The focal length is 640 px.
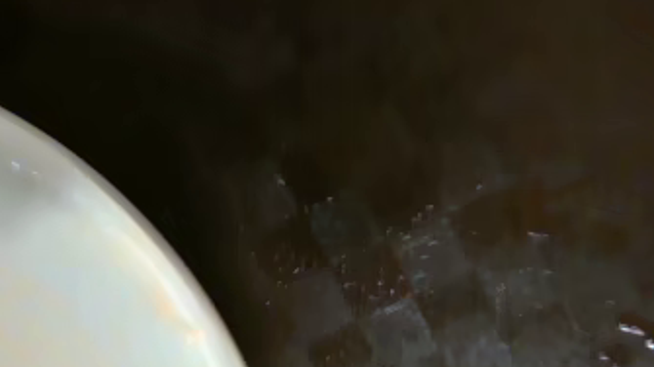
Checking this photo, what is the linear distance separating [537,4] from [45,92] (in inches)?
3.93

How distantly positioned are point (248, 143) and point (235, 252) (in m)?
0.024

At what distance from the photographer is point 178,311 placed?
132 millimetres

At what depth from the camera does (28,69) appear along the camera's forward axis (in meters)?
0.131

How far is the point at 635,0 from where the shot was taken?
126 millimetres

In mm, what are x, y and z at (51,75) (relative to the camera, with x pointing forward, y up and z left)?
(131, 23, 59)

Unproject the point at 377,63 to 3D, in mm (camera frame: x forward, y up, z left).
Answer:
(129, 23, -9)

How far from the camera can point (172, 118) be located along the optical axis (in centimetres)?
13.2

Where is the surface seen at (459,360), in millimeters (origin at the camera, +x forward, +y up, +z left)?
(136, -37, -28)

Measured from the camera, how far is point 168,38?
0.426 ft

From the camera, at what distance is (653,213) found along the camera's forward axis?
131 millimetres

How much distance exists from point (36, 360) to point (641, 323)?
0.131 m

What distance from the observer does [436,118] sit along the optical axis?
0.426 feet

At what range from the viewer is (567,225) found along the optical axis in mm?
132

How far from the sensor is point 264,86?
13.0cm

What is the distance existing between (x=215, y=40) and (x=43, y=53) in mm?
37
